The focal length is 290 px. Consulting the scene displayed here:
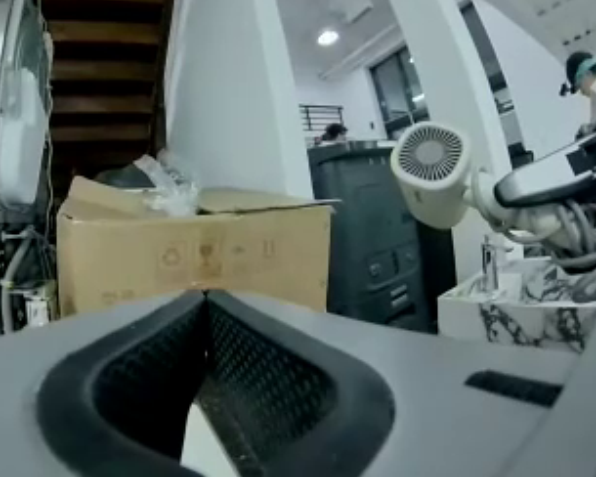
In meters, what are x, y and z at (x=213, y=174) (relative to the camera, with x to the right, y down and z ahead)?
(-0.404, -0.302, 1.386)

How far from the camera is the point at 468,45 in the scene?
1.173m

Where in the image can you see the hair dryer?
(432, 171)

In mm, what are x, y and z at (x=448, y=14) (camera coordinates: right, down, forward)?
(782, -949, 1125)

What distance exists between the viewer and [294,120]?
34.82 inches

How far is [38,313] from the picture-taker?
1.100ft

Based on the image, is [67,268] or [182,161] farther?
[182,161]

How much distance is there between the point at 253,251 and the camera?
21.85 inches

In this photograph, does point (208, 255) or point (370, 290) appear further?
point (370, 290)

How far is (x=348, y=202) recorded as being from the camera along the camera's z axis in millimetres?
1142

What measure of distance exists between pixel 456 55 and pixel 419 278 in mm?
966

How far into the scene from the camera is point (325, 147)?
3.670 feet

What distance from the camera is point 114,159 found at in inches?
84.63

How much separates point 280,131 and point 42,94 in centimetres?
93.4

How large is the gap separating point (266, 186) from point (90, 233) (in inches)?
24.81

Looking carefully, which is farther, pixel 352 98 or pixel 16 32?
pixel 352 98

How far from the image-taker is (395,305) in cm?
125.1

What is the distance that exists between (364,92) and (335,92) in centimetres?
70.4
